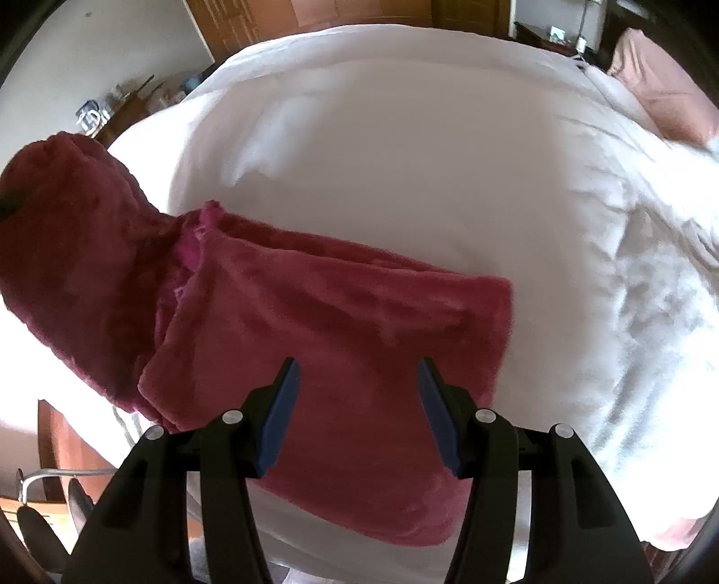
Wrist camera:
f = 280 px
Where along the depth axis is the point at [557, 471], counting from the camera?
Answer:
4.9 centimeters
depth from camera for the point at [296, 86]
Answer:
36.5 centimeters
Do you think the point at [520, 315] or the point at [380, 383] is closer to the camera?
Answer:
The point at [380, 383]
